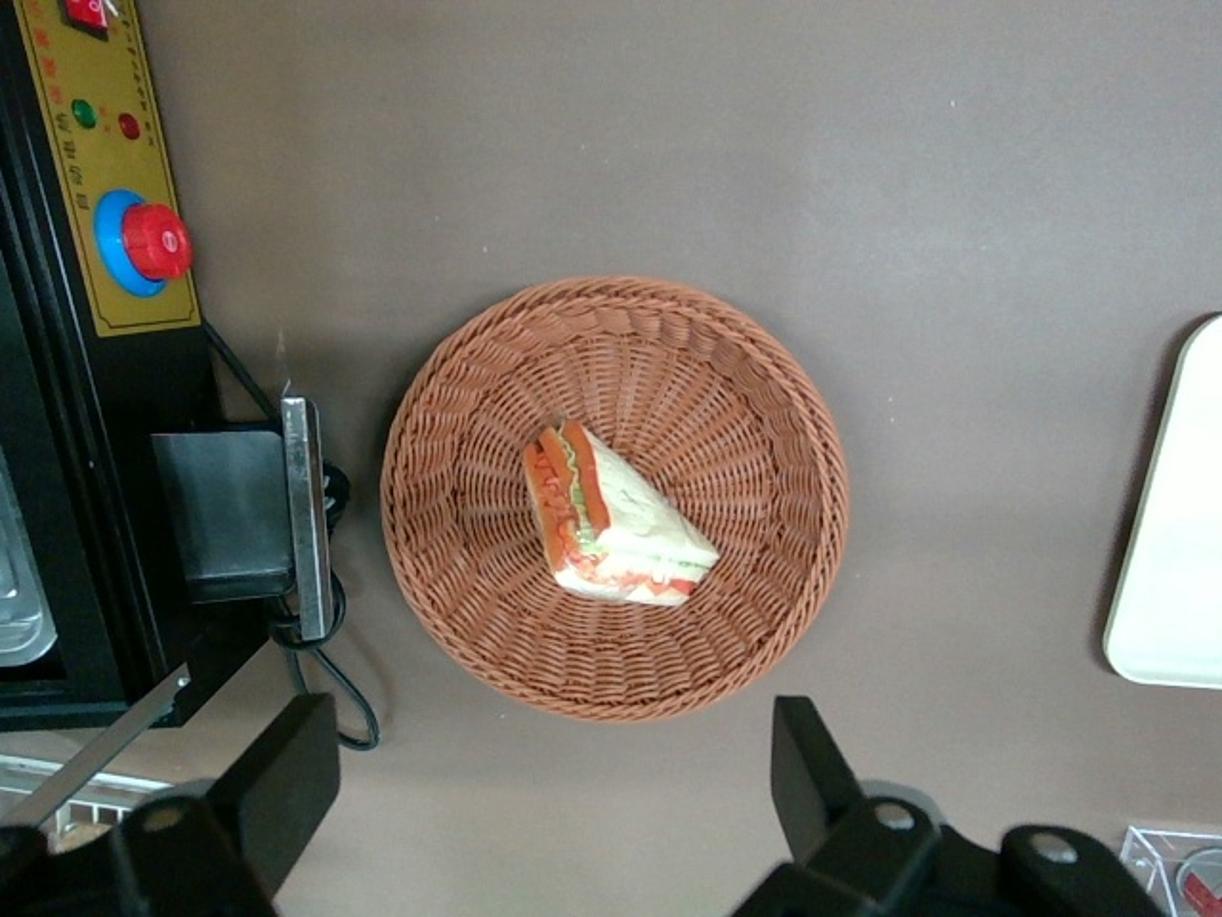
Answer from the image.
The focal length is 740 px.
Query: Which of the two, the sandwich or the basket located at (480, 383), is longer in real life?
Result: the basket
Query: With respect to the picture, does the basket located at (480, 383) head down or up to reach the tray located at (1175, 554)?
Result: down
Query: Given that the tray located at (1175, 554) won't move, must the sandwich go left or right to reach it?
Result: right
